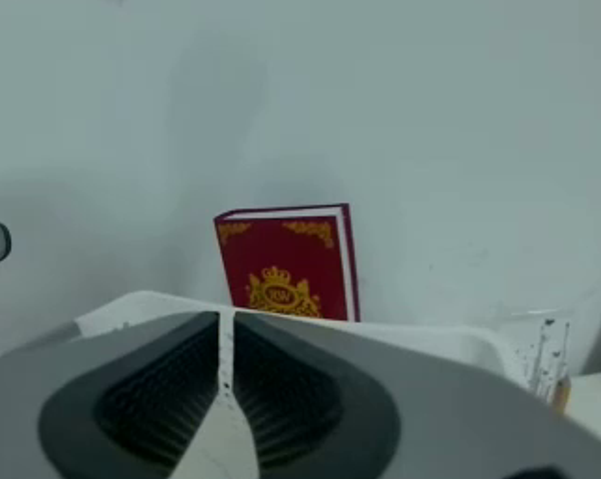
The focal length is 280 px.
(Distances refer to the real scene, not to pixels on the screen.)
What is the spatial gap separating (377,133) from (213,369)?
1.105ft

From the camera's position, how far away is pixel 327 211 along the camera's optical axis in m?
0.32

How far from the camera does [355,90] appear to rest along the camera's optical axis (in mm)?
342

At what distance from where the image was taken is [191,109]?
0.44 metres

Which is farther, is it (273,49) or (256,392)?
(273,49)

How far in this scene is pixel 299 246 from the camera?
1.055 ft

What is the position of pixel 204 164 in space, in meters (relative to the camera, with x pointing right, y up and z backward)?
(-0.171, 0.132, -0.473)

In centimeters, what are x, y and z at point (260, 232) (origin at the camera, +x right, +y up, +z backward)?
(-4.7, 0.8, -33.6)

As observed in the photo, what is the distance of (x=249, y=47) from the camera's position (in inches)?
14.40

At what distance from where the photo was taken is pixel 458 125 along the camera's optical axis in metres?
0.32

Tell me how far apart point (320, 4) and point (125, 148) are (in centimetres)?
46.0

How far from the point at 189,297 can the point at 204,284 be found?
70mm

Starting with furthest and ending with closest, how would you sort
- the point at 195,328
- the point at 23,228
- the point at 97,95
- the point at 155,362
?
the point at 97,95
the point at 23,228
the point at 195,328
the point at 155,362

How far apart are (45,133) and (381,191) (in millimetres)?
555

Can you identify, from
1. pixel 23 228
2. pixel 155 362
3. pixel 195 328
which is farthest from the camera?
pixel 23 228

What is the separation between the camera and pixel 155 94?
46.1 cm

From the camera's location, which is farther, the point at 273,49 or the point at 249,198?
the point at 249,198

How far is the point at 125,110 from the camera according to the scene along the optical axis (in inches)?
18.73

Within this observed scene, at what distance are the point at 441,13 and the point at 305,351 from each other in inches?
15.38

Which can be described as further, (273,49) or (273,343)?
(273,49)

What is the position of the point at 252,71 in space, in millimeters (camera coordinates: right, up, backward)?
(-64, 256, -379)

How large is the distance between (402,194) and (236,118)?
27.6 cm

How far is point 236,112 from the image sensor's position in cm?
41.5
